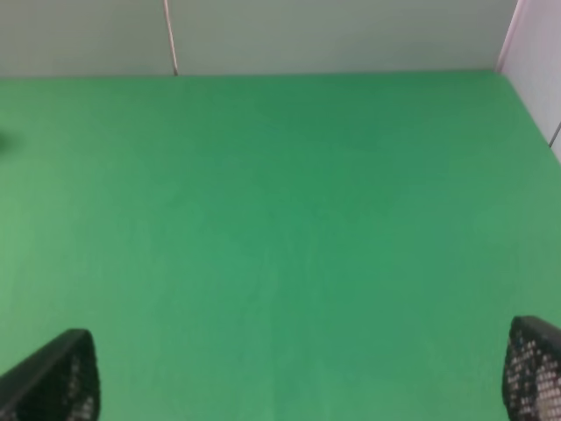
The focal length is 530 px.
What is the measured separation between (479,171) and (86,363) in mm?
487

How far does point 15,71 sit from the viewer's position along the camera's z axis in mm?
646

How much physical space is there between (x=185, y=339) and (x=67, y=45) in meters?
0.408

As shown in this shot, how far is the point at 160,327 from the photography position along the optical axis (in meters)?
0.405

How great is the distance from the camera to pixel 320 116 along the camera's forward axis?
0.597 metres

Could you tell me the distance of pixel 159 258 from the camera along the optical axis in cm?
45.3

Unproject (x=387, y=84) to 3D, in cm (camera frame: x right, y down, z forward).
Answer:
(13.2, -15.8, 64.1)

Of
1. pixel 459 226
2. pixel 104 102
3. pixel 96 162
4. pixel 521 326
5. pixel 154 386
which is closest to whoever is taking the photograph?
pixel 521 326

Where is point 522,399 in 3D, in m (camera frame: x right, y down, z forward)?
(0.051, 0.039, 0.112)

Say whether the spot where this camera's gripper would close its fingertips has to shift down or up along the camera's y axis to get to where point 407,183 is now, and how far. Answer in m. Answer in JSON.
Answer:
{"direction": "up", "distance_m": 0.062}

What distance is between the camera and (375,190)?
510 mm

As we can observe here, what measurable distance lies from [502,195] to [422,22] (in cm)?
23.3

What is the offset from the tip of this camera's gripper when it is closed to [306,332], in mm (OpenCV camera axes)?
(16, 58, 279)

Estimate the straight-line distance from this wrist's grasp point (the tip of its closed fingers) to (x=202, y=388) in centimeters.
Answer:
27.0

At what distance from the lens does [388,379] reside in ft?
1.221

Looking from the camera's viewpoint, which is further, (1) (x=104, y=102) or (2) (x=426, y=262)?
(1) (x=104, y=102)

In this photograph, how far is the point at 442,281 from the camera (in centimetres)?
43.3

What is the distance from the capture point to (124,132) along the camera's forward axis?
1.901ft

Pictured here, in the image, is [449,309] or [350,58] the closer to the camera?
[449,309]

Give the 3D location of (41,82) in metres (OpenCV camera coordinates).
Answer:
(-0.289, -0.162, 0.650)

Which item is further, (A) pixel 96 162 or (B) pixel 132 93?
(B) pixel 132 93

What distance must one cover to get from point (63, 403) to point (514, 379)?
94mm

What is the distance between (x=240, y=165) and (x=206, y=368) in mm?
227

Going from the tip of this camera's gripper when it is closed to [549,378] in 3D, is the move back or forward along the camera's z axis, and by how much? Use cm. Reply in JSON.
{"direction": "back", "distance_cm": 1.9}

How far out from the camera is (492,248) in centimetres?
45.8

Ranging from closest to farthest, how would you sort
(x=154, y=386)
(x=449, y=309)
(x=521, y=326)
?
(x=521, y=326) → (x=154, y=386) → (x=449, y=309)

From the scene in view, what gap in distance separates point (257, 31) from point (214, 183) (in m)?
0.208
